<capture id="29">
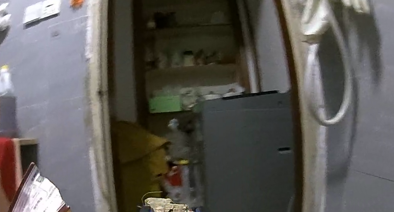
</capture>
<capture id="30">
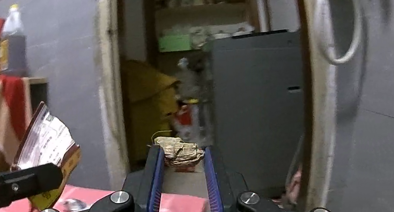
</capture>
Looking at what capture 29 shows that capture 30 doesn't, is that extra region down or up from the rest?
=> up
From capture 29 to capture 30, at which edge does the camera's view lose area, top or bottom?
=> top
